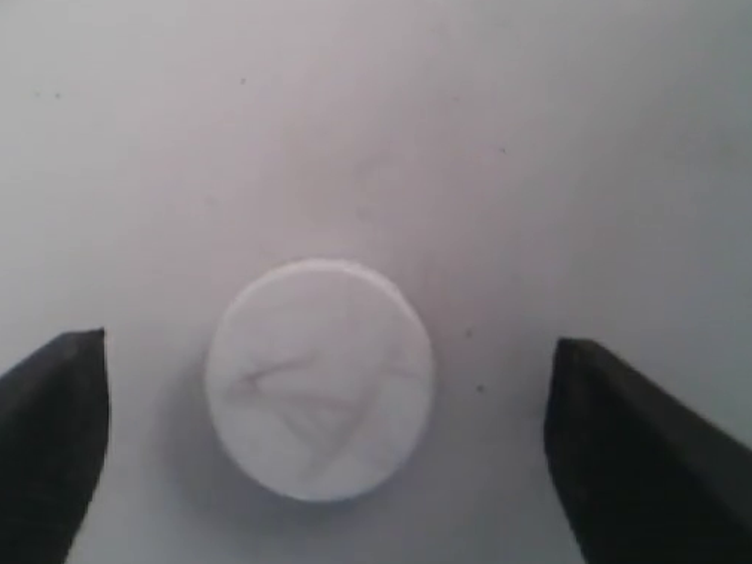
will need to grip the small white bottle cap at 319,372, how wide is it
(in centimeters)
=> 4.0 centimetres
